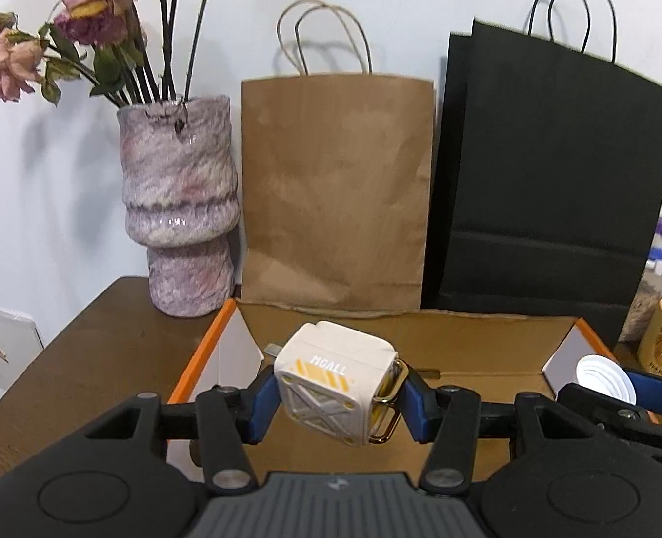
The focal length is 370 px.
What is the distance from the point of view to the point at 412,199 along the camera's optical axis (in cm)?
36.3

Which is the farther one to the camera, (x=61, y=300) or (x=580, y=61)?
(x=61, y=300)

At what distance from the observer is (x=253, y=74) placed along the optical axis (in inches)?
15.09

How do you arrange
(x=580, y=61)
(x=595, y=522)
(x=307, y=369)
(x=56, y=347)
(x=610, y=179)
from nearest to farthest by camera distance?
(x=595, y=522)
(x=307, y=369)
(x=580, y=61)
(x=610, y=179)
(x=56, y=347)

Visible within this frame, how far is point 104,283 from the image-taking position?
1.758 feet

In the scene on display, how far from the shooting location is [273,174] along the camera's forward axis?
1.251 feet

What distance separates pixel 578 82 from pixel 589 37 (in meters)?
0.163

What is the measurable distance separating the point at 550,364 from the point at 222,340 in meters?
0.312

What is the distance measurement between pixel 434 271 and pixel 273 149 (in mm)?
214

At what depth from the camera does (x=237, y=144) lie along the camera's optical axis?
411mm

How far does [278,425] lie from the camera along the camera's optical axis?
0.269 metres

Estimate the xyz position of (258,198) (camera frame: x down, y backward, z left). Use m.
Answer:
(-0.079, -0.397, 0.081)

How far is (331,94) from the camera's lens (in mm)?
338

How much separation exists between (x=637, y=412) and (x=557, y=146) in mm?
270

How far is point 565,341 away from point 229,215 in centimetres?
37.1

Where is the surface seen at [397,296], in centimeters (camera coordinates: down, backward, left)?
(3.0, -39.0, -7.2)

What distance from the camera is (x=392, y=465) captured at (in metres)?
0.237

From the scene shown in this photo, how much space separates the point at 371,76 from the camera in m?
0.326

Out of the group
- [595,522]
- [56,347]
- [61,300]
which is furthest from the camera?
[61,300]

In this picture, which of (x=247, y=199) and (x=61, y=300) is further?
(x=61, y=300)

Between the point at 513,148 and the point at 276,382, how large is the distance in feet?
0.936

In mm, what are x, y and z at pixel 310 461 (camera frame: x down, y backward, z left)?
(140, -240, 15)

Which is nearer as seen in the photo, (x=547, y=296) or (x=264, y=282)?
(x=547, y=296)
